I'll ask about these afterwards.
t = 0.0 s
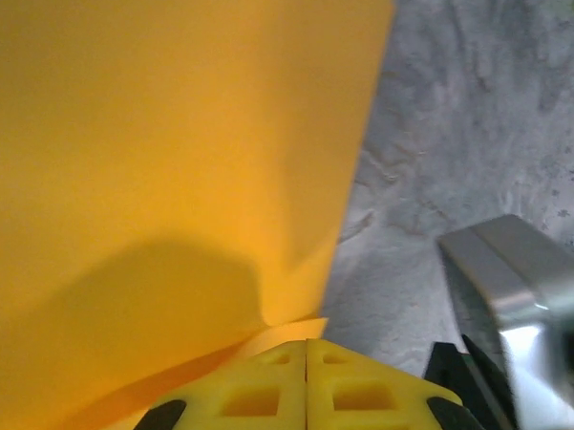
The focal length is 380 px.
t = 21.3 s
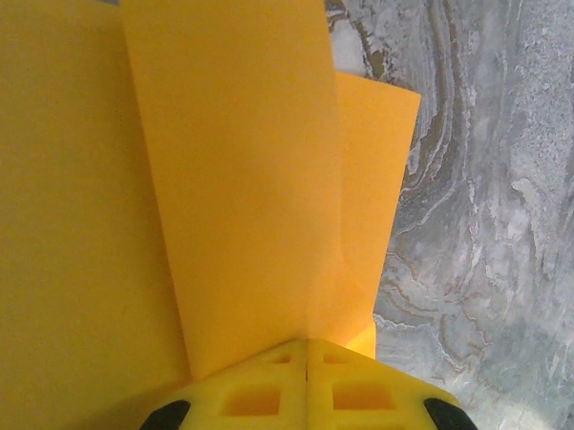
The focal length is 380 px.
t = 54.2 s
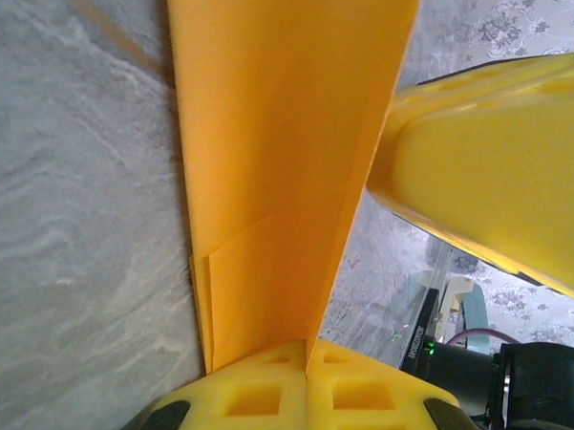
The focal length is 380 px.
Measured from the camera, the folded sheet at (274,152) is 0.074 m away.
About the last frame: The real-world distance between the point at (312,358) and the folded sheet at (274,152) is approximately 0.043 m.
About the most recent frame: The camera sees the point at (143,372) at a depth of 0.063 m.
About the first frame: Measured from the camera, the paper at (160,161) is 0.076 m away.
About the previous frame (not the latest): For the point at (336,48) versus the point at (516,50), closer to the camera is the point at (336,48).
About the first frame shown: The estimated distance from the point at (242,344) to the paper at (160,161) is 0.058 m.
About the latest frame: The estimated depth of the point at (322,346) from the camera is 0.084 m.
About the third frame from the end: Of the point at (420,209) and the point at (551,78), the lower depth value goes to the point at (420,209).
